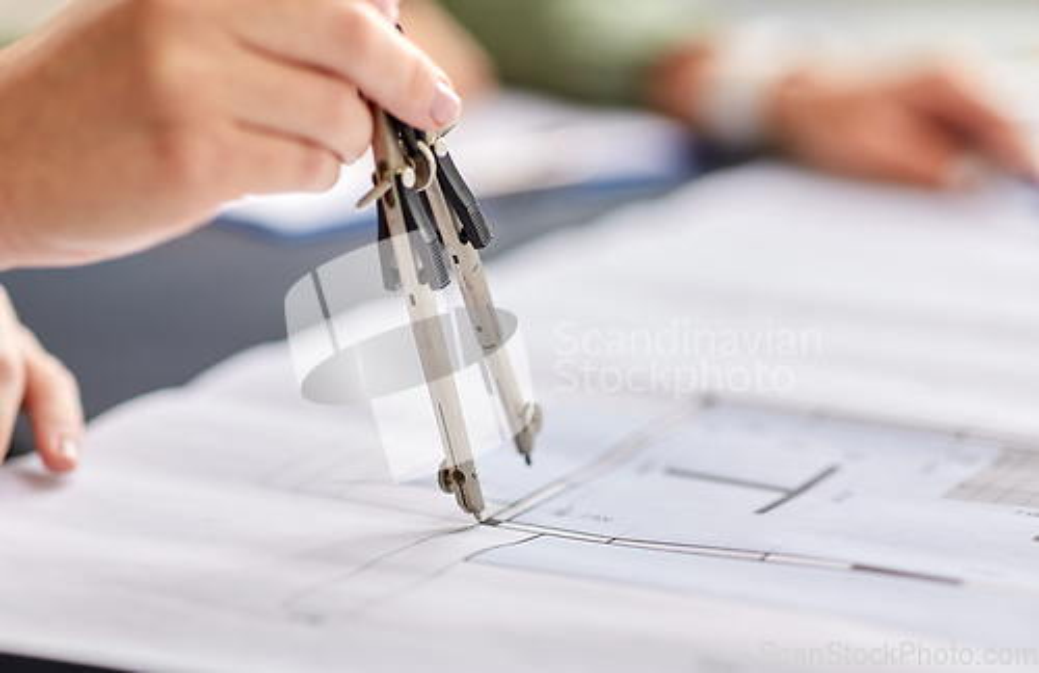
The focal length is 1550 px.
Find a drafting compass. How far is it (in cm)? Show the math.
Position in the image: (424, 268)
Endpoints: (383, 111), (478, 518)
Apparent span = sqrt((478 - 383)^2 + (518 - 111)^2) = 418 px
Actual span ≈ 13.0 cm
Distance = focal length * actual span / apparent span = 1550 * 13.0 / 418 = 48.2 cm
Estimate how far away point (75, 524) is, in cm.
50.2
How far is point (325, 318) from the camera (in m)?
0.499
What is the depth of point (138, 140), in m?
0.475
